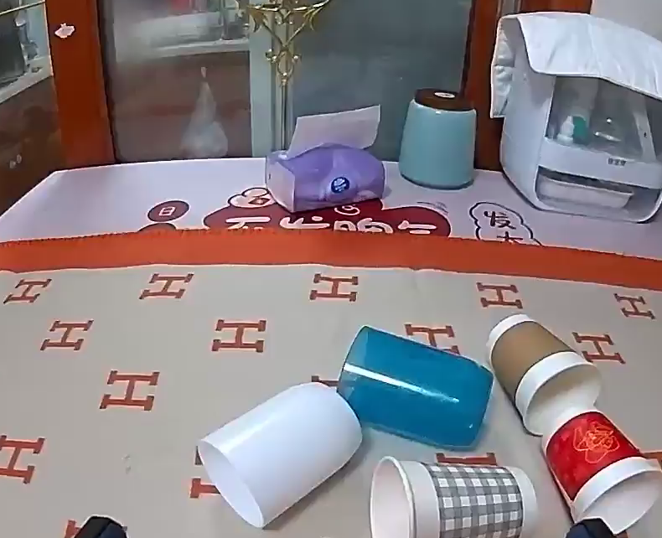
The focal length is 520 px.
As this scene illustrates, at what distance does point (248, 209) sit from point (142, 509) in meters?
0.44

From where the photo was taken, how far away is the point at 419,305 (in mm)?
497

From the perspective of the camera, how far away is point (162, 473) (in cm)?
32.1

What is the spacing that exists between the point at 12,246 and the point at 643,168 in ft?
2.90

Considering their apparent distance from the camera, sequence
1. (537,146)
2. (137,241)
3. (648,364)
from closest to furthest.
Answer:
(648,364), (137,241), (537,146)

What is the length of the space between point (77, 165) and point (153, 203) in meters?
0.28

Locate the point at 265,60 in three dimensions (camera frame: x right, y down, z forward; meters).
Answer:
(-0.105, -0.345, 0.793)

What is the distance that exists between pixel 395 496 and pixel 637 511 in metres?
0.18

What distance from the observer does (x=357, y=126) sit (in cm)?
65.3

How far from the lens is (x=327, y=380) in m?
0.41

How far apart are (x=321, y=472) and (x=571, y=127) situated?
58.5 cm

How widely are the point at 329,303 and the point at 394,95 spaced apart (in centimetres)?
48.5

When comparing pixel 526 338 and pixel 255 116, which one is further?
pixel 255 116

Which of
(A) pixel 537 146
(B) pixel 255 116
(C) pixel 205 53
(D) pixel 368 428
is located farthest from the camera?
(B) pixel 255 116

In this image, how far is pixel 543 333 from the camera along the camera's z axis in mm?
379

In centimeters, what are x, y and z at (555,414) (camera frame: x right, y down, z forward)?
(16.8, 10.3, 34.8)

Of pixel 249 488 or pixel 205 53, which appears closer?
pixel 249 488

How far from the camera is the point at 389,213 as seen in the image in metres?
0.67

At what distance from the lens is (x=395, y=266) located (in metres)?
0.56

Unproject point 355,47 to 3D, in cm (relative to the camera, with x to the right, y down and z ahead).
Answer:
(3.8, -36.4, 78.7)

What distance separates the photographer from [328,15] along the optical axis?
75.6 centimetres

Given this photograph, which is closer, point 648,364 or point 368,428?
point 368,428

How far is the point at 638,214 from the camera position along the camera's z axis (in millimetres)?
715
